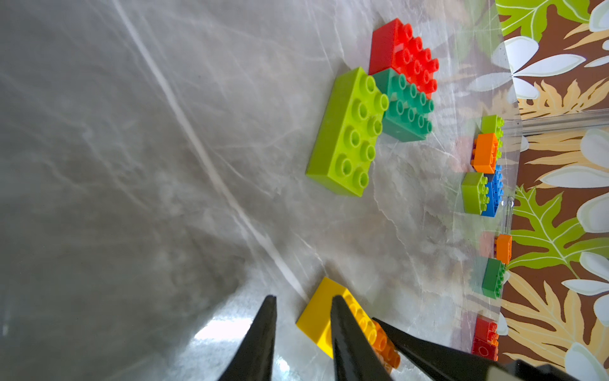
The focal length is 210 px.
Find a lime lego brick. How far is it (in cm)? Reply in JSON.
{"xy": [343, 154], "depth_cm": 11.7}
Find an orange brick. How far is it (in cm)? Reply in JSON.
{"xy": [487, 143], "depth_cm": 31.3}
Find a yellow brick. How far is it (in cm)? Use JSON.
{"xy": [314, 322], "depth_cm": 12.1}
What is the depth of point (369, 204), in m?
0.167
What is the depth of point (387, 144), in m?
0.178
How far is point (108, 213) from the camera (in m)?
0.073
